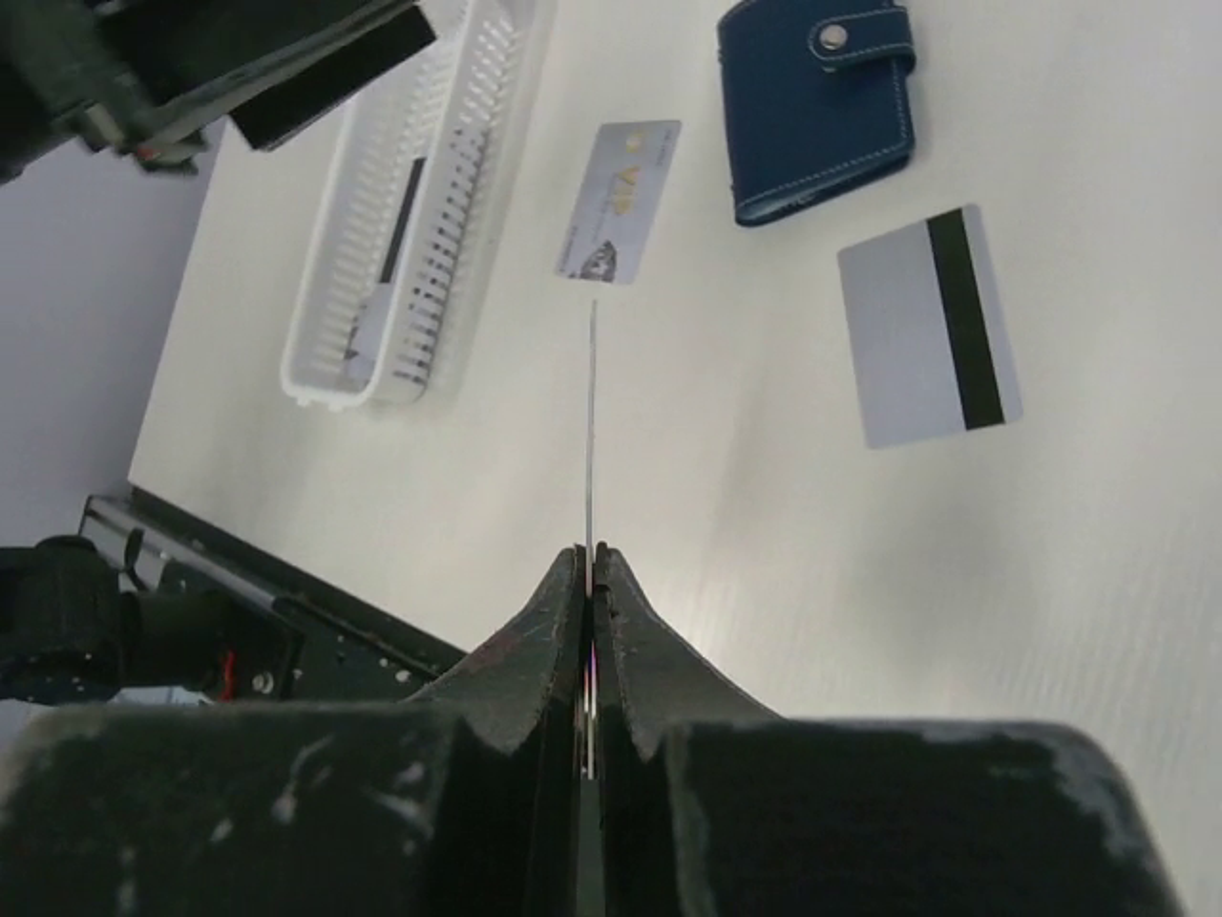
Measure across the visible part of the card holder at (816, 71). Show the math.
Real span ≈ 7.8 cm
Opposite edges: (726, 115), (907, 100)
Apparent span = sqrt((907 - 726)^2 + (115 - 100)^2) = 182 px
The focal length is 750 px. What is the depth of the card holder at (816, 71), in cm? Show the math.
Depth = focal length * real span / apparent span = 750 * 7.8 / 182 = 32.1 cm
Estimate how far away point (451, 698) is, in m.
0.076
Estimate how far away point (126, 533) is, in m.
0.650
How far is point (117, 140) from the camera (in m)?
0.181
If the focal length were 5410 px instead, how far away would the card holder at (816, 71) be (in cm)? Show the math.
Depth = focal length * real span / apparent span = 5410 * 7.8 / 182 = 231.9 cm
